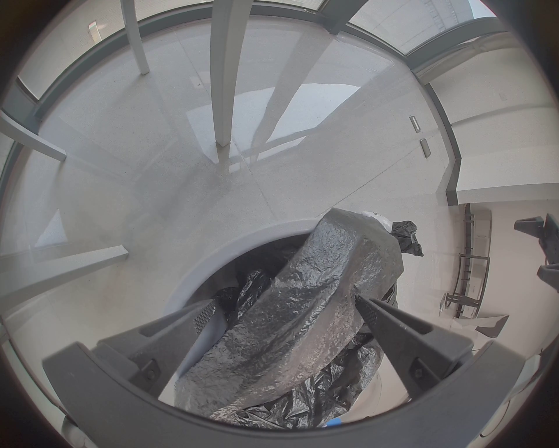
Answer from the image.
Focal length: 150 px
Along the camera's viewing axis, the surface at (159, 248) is 262 millimeters out.
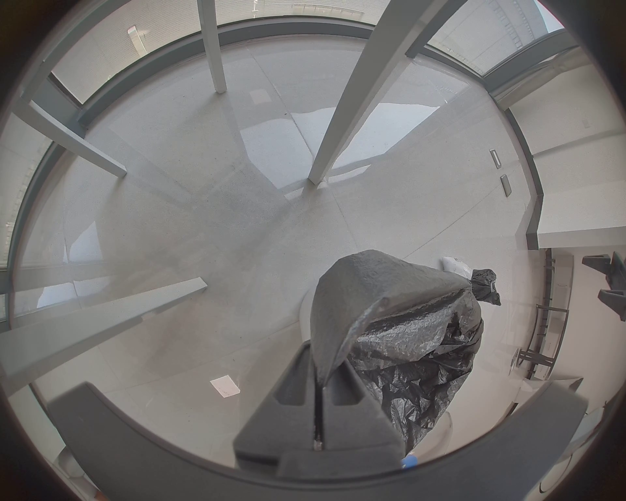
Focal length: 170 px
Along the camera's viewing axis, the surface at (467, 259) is 469 millimeters out.
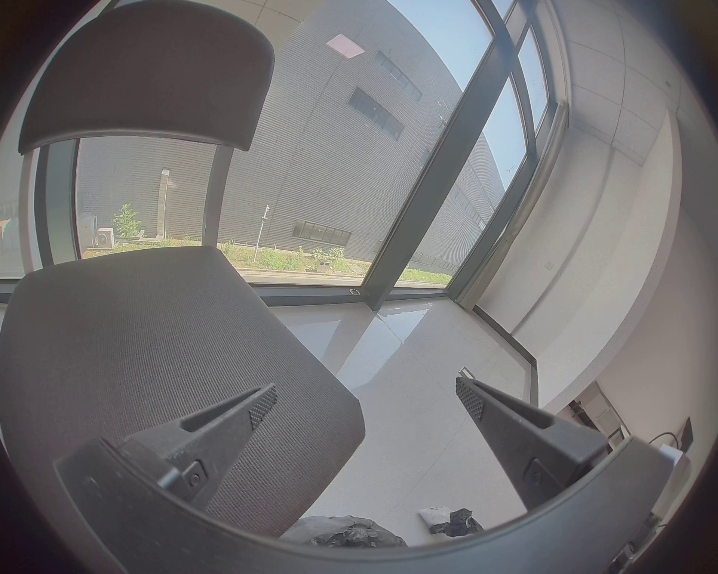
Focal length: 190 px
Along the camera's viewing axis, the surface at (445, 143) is 842 millimeters out.
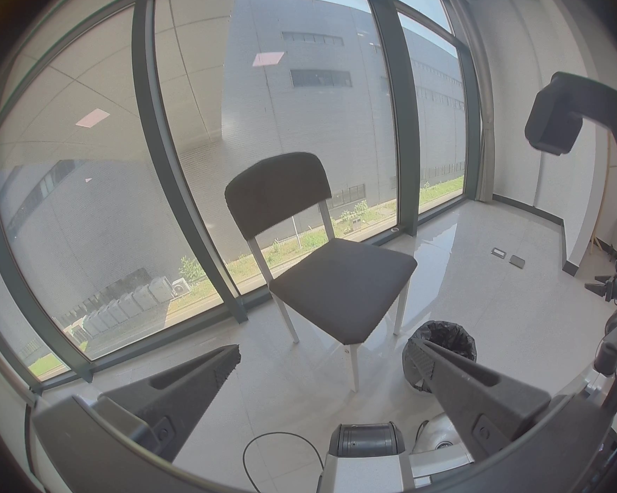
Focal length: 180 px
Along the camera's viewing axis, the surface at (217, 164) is 810 millimeters out.
